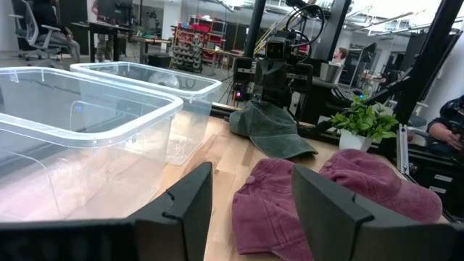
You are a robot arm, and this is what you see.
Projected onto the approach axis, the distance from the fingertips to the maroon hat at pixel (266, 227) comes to 145 mm.
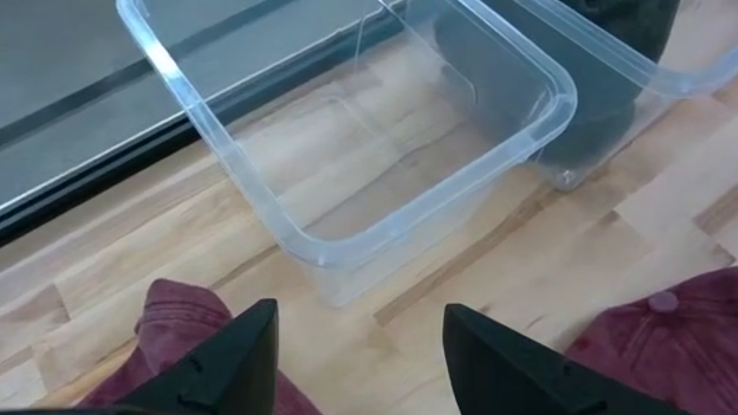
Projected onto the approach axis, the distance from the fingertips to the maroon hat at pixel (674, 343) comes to 170 mm.
